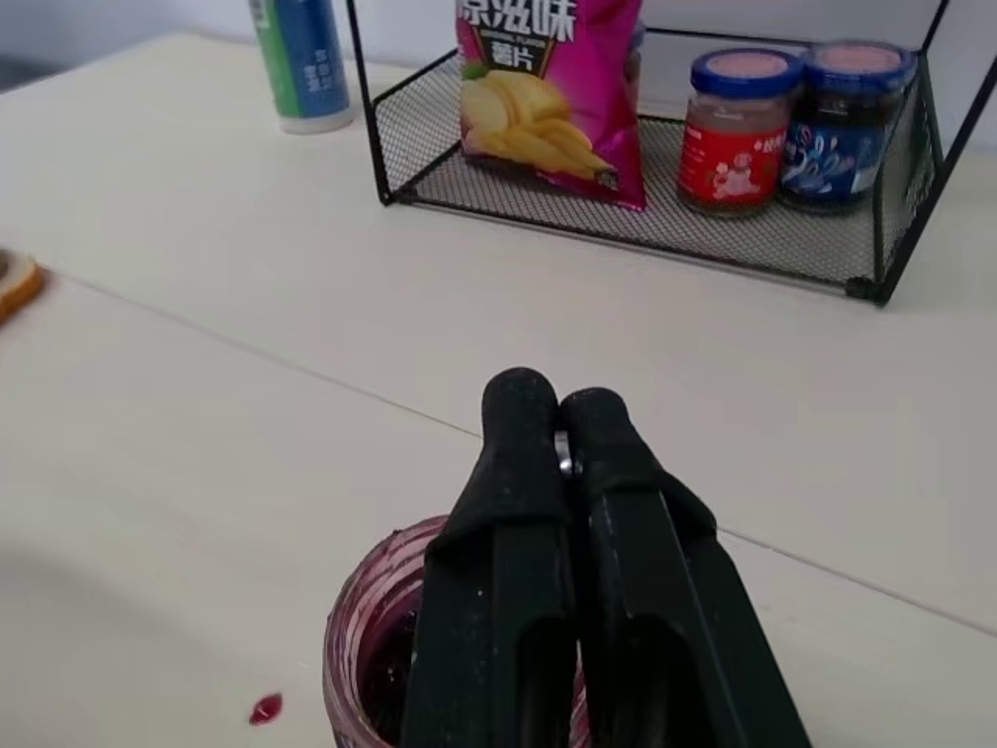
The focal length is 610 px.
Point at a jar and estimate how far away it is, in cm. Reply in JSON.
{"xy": [745, 86], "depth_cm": 32.3}
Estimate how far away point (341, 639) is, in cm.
11.8
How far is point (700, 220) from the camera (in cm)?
37.5
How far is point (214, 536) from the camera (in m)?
0.229
